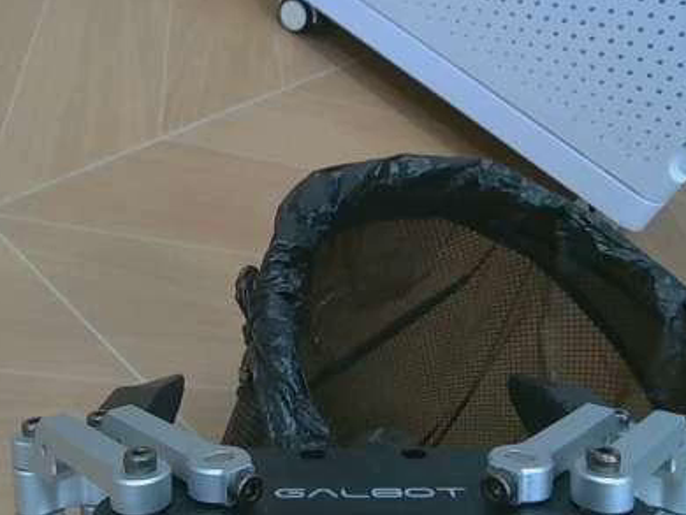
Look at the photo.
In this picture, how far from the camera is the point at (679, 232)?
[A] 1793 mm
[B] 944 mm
B
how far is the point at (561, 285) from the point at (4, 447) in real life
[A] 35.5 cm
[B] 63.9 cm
A
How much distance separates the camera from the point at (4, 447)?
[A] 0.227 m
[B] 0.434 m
B
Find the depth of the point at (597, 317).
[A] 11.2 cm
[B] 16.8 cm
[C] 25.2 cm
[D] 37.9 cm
D
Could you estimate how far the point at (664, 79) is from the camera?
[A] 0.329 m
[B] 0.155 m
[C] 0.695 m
C
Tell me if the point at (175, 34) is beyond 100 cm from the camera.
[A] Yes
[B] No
B
